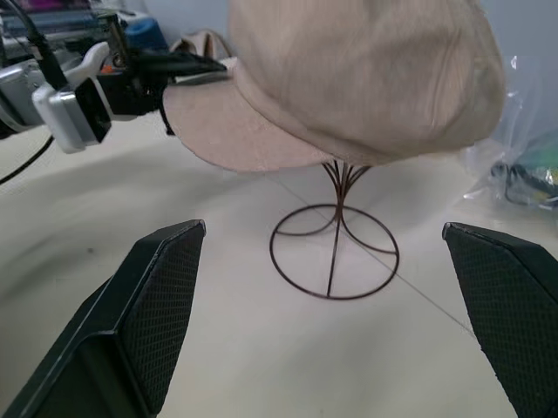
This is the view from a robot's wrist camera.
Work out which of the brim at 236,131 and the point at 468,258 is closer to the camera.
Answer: the point at 468,258
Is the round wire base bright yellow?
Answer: No, the wire base is dark brown.
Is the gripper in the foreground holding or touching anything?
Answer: No, its two dark fingers are open and empty.
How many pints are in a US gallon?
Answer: Eight pints
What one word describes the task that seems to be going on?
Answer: Hanging
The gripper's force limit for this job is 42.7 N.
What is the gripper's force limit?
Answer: The gripper's force limit is 42.7 N.
